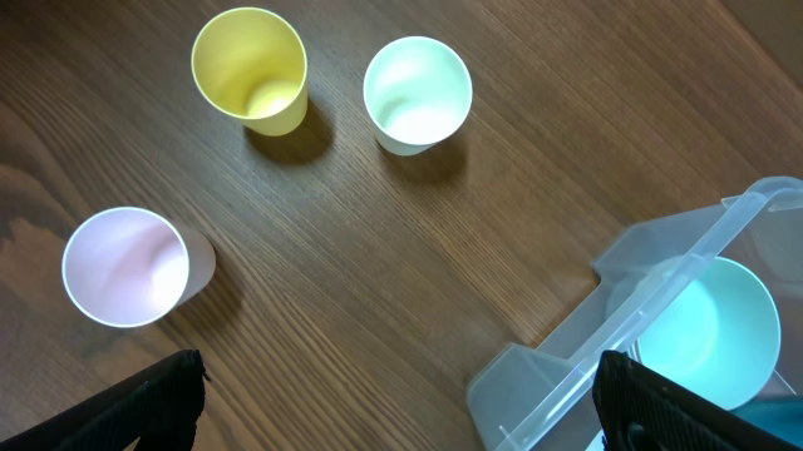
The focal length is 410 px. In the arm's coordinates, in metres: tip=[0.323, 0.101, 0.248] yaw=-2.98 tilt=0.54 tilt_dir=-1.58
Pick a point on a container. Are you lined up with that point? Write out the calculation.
Container: pixel (531, 406)
Where the gripper would land: (369, 286)
Offset right in the image ≈ 0.096 m
Offset up in the image ≈ -0.063 m
Image right, in the arm's axes = (cos(yaw), sin(yaw)) = (cos(-2.98), sin(-2.98)) = (-0.987, -0.161)
Image up, in the arm's axes = (-sin(yaw), cos(yaw)) = (0.161, -0.987)
Move = offset right · image right + offset up · image up = 0.096 · (-0.987, -0.161) + (-0.063) · (0.161, -0.987) = (-0.105, 0.047) m
New position = tip + move = (0.323, 0.101) + (-0.105, 0.047) = (0.218, 0.148) m
Length of the move = √((-0.105)² + 0.047²) = 0.115 m
Lined up (within 0.02 m)? 0.115 ≥ 0.02, so no
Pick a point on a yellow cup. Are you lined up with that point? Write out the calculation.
Yellow cup: pixel (249, 54)
Where the gripper would land: (369, 286)
Offset right in the image ≈ -0.097 m
Offset up in the image ≈ 0.182 m
Image right, in the arm's axes = (cos(yaw), sin(yaw)) = (cos(-2.98), sin(-2.98)) = (-0.987, -0.161)
Image up, in the arm's axes = (-sin(yaw), cos(yaw)) = (0.161, -0.987)
Move = offset right · image right + offset up · image up = -0.097 · (-0.987, -0.161) + 0.182 · (0.161, -0.987) = (0.125, -0.164) m
New position = tip + move = (0.323, 0.101) + (0.125, -0.164) = (0.448, -0.063) m
Length of the move = √(0.125² + (-0.164)²) = 0.206 m
Lined up (within 0.02 m)? 0.206 ≥ 0.02, so no
